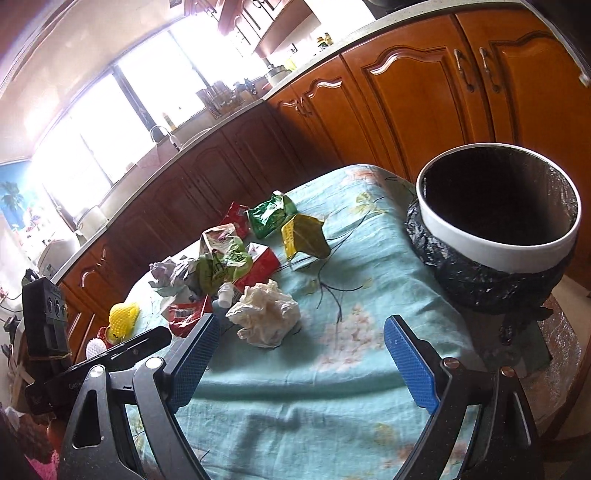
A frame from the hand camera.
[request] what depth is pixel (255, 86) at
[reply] Somewhere near 1.49 meters.
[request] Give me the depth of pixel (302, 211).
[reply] I'd say 0.38 meters.
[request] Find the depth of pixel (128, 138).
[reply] 1.50 meters or so.
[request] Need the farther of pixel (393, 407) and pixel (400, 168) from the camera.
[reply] Pixel (400, 168), by depth.
